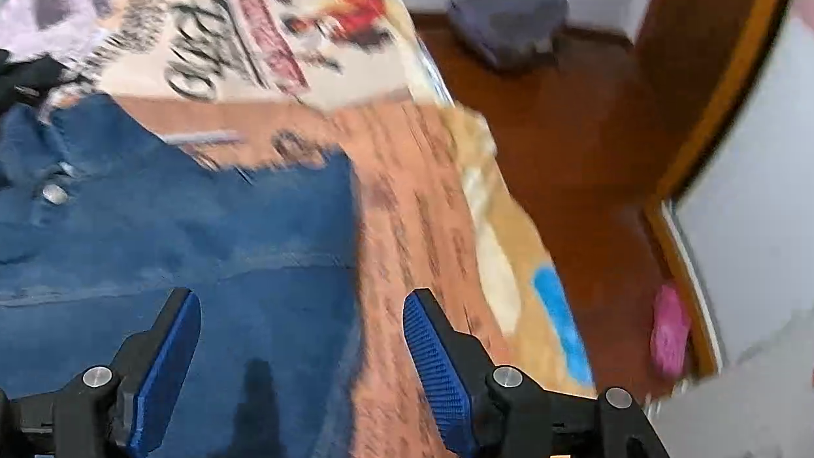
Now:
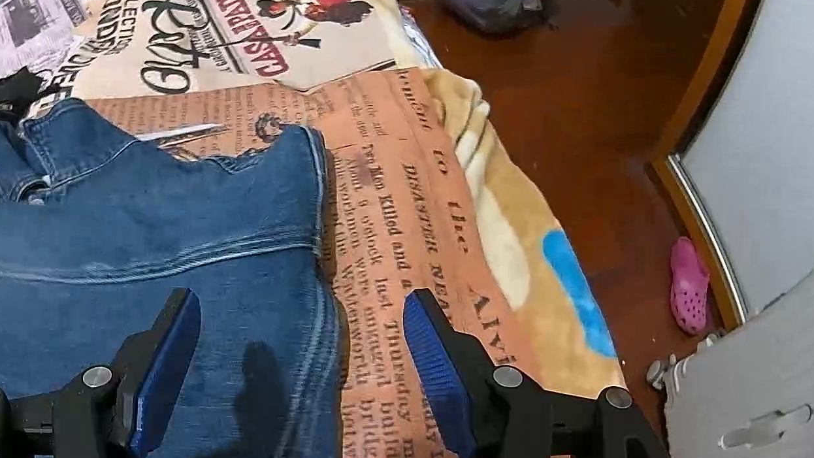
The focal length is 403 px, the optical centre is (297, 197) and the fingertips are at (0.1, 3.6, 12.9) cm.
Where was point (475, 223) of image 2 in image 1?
[475, 253]
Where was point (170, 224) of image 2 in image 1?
[191, 229]
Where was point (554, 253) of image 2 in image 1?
[545, 287]
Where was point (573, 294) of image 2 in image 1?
[558, 327]
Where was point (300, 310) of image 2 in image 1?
[317, 323]
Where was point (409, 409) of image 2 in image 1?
[404, 410]
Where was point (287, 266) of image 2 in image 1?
[309, 277]
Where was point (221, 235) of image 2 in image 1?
[242, 245]
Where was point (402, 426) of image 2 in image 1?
[397, 426]
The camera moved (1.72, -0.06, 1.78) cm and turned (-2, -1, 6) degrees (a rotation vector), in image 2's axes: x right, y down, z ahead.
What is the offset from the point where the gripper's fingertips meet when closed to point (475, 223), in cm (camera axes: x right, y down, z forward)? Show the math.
Same point in image 1: (475, 253)
Lens distortion: too large to triangulate
Depth by eye: about 24.6 cm
Right of the camera: about 11.7 cm
Down from the camera: about 1.7 cm
From the fingertips = (right, down, depth) - fingertips = (11.7, 1.7, 24.6) - (0.1, 3.6, 12.9) = (11.6, -1.9, 11.7) cm
Would closing now pinch that exact spot? no
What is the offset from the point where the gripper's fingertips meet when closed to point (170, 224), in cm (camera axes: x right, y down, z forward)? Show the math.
Same point in image 1: (191, 229)
Lens distortion: too large to triangulate
Depth by eye: about 21.8 cm
Right of the camera: about -7.1 cm
Down from the camera: about 1.5 cm
From the fingertips = (right, down, depth) - fingertips = (-7.1, 1.5, 21.8) - (0.1, 3.6, 12.9) = (-7.2, -2.1, 8.9) cm
Would closing now pinch that exact spot? no
